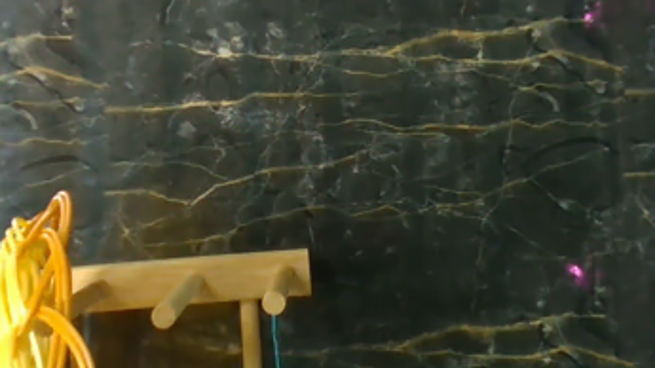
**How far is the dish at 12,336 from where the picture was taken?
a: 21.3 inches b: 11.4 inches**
b

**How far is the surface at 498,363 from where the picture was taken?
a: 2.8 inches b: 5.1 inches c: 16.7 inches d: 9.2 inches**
c

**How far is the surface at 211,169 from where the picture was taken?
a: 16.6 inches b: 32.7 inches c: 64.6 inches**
a

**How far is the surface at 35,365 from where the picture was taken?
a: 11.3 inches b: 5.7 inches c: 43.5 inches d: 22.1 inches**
a

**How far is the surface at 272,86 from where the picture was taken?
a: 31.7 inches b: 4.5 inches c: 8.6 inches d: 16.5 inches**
d

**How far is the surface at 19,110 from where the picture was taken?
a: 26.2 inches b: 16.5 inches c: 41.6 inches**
b

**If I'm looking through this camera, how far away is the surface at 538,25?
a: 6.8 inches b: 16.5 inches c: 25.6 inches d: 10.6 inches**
b

